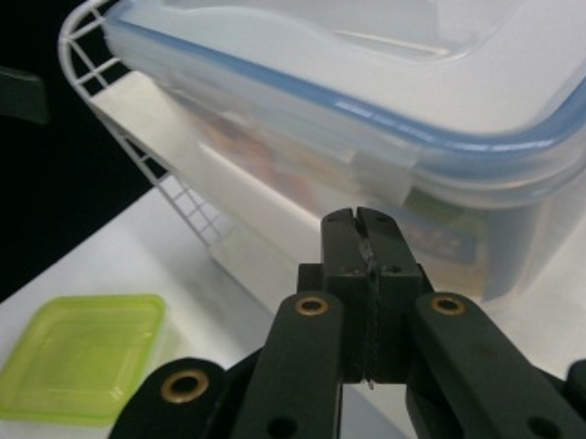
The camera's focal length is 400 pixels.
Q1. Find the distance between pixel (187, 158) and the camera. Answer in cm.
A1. roughly 22.3 cm

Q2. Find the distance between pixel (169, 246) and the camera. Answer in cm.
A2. roughly 47.7 cm

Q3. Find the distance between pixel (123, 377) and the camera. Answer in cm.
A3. roughly 33.0 cm

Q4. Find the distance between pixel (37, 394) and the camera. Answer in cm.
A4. roughly 34.5 cm

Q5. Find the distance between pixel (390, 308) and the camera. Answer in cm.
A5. roughly 7.6 cm

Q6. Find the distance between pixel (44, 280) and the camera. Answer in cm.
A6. roughly 51.1 cm

